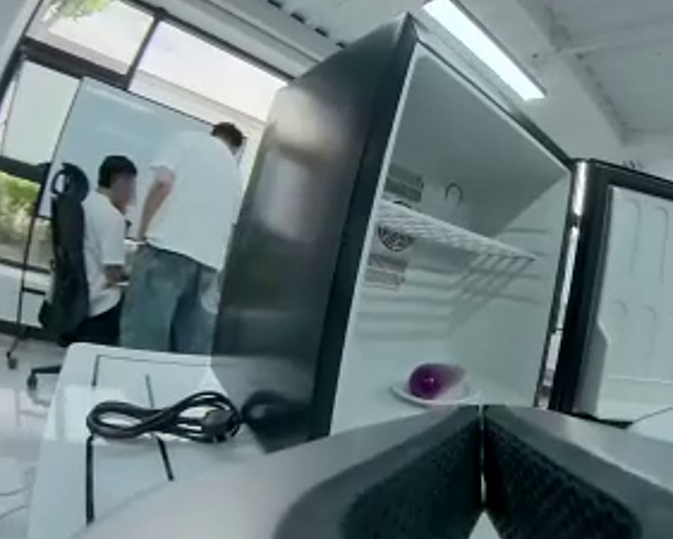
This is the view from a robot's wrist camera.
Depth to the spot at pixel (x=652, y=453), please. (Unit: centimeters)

It's 5.6 cm away.

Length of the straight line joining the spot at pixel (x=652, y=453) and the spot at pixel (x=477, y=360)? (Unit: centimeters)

Looks like 59.7 cm.

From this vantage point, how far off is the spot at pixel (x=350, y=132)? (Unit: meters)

It's roughly 0.338 m from the lens.

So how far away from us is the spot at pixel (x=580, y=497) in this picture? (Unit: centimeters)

Estimated at 5.8 cm.

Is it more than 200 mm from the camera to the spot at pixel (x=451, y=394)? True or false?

True.

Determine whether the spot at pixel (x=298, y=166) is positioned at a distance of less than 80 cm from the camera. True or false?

True.

